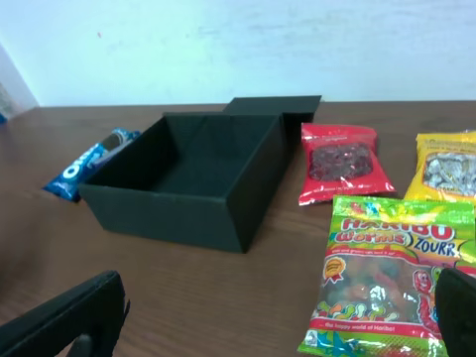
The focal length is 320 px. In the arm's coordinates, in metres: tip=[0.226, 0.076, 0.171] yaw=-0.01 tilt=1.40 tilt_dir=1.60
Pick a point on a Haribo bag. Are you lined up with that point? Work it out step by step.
Haribo bag: at (397, 273)
Where the gripper would land if lowered straight down: below the picture
Error right in the picture ~ 0.075 m
Error up in the picture ~ 0.125 m
Picture right, in the arm's axes = (cos(yaw), sin(yaw)) = (cos(-0.01), sin(-0.01)) = (1.000, -0.010)
Picture up, in the arm's axes = (-sin(yaw), cos(yaw)) = (0.010, 1.000)
Move = error right * picture right + error up * picture up = 0.075 * (1.000, -0.010) + 0.125 * (0.010, 1.000) = (0.076, 0.124) m
Target = tip + move = (0.226, 0.076) + (0.076, 0.124) = (0.302, 0.200) m
Distance to move = sqrt(0.076**2 + 0.124**2) = 0.145 m
Lined up (within 0.02 m)? 0.145 >= 0.02, so no
